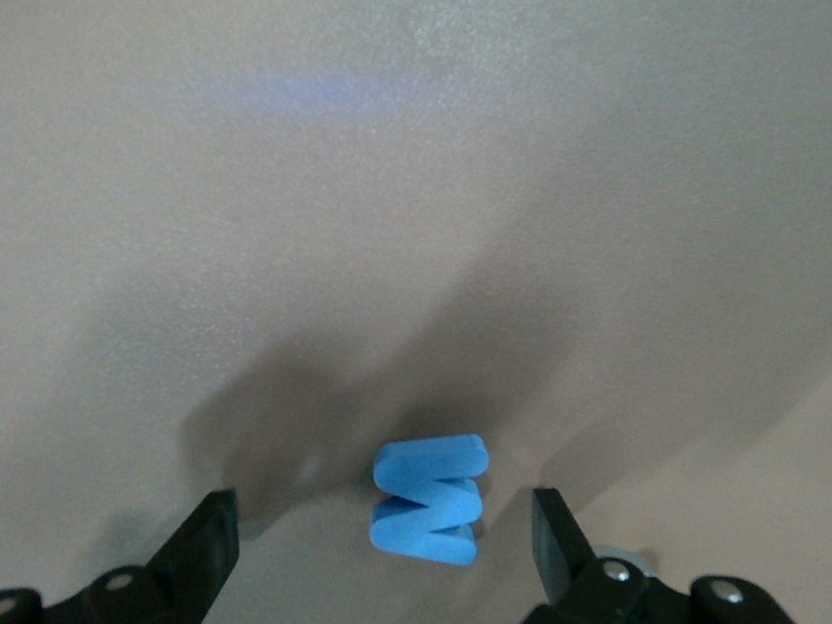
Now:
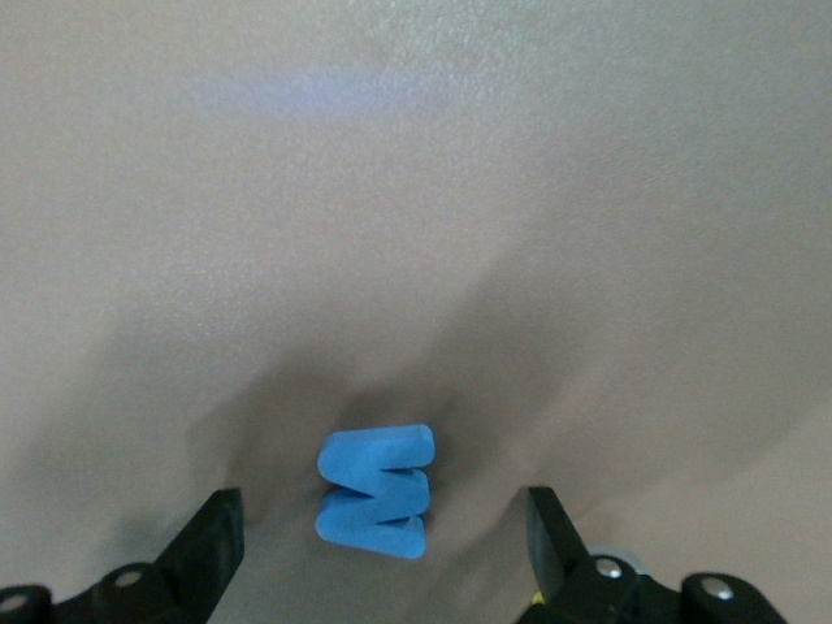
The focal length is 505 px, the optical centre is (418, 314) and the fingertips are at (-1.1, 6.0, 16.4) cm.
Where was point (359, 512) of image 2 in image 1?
[412, 521]
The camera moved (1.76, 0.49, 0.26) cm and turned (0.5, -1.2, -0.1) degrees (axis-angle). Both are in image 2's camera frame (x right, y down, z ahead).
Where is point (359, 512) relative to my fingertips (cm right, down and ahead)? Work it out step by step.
Match in image 1: (412, 521)
Lens distortion: small
Corrected for the turn = (412, 521) rotated by (-0.5, 1.2, 0.1) degrees = (422, 526)
Parallax in x = 422 - 359 = 63 px
Pixels from centre = 422 - 418 = 4 px
Depth = (focal length * move right - pixels from centre * move ahead) / parallax = (505 * 1.76 - 4 * 0.26) / 63 = (888.8 - 1.04) / 63 = 887.76 / 63 = 14.1 cm
Right of the camera = (x - centre x) * depth / focal length = (359 - 418) * 14.1 / 505 = -1.6 cm
Down from the camera = (y - centre y) * depth / focal length = (512 - 314) * 14.1 / 505 = 5.5 cm
From the fingertips = (right, down, depth) - fingertips = (-1.6, 5.5, 14.1) - (-1.1, 6.0, 16.4) = (-0.5, -0.5, -2.3) cm
Between the fingers? yes
